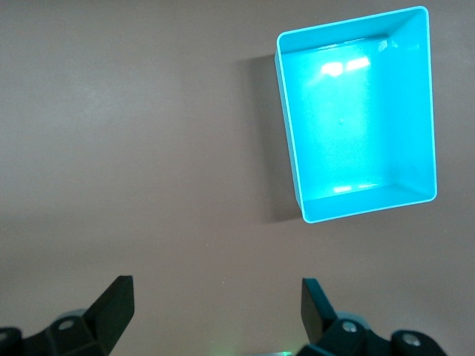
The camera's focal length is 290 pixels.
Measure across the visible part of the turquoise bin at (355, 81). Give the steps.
Physical size ≈ 33.0 cm
Edge pixels: (349, 20), (377, 209)
Size in pixels = √((377 - 349)² + (209 - 20)²) = 191 px
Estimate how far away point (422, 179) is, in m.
0.539
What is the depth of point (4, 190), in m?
0.594
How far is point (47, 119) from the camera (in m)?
0.568
